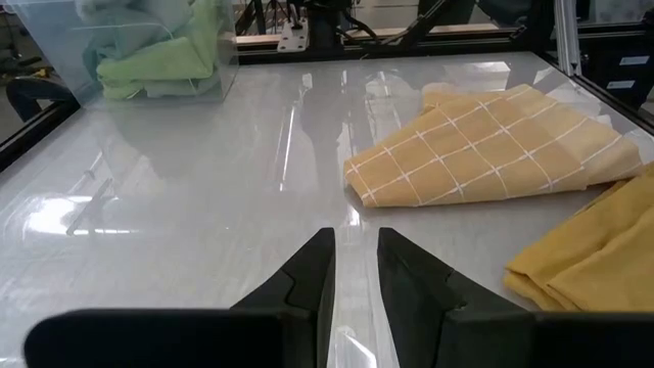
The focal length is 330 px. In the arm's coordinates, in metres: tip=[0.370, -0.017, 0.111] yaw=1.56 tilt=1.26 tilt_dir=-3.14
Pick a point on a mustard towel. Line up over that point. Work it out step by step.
Mustard towel: at (592, 255)
Going straight down, the gripper lands: below the image
Offset right in the image ≈ 0.165 m
Offset up in the image ≈ 0.075 m
Image right, in the arm's axes = (cos(yaw), sin(yaw)) = (cos(1.56), sin(1.56)) = (0.011, 1.000)
Image up, in the arm's axes = (-sin(yaw), cos(yaw)) = (-1.000, 0.011)
Move = offset right · image right + offset up · image up = 0.165 · (0.011, 1.000) + 0.075 · (-1.000, 0.011) = (-0.073, 0.166) m
Target = tip + move = (0.370, -0.017) + (-0.073, 0.166) = (0.297, 0.149) m
Distance to move = √((-0.073)² + 0.166²) = 0.181 m
Already lined up (within 0.02 m)? 0.181 ≥ 0.02, so no
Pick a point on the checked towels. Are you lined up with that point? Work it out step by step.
Checked towels: at (491, 143)
Going straight down, the gripper lands: below the image
Offset right in the image ≈ 0.130 m
Offset up in the image ≈ 0.183 m
Image right, in the arm's axes = (cos(yaw), sin(yaw)) = (cos(1.56), sin(1.56)) = (0.011, 1.000)
Image up, in the arm's axes = (-sin(yaw), cos(yaw)) = (-1.000, 0.011)
Move = offset right · image right + offset up · image up = 0.130 · (0.011, 1.000) + 0.183 · (-1.000, 0.011) = (-0.182, 0.132) m
Target = tip + move = (0.370, -0.017) + (-0.182, 0.132) = (0.188, 0.115) m
Distance to move = √((-0.182)² + 0.132²) = 0.225 m
Lined up (within 0.02 m)? 0.225 ≥ 0.02, so no
